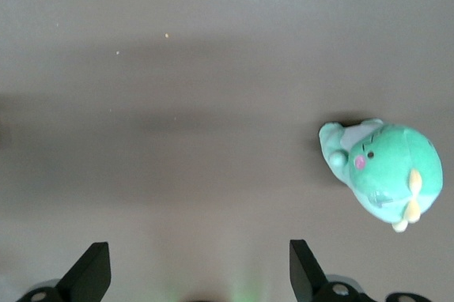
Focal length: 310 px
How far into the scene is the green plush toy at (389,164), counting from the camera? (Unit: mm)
~348 millimetres

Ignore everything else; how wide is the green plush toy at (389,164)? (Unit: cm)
~10.2 centimetres

